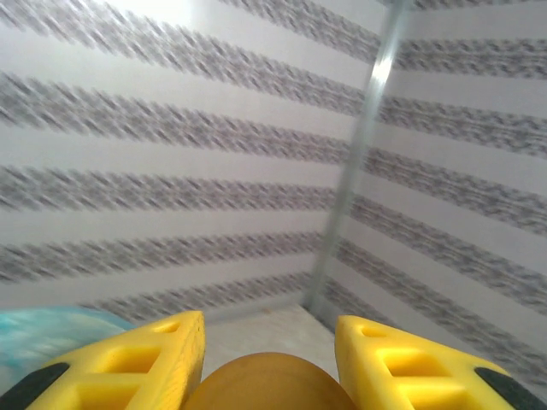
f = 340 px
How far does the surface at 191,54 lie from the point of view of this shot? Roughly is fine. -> 60 centimetres
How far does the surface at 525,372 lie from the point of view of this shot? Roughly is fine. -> 63 centimetres
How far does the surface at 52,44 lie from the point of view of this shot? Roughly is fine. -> 48 centimetres
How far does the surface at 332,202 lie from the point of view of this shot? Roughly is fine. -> 97 centimetres
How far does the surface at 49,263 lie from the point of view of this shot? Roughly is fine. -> 59 centimetres
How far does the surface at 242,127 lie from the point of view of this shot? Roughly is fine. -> 72 centimetres
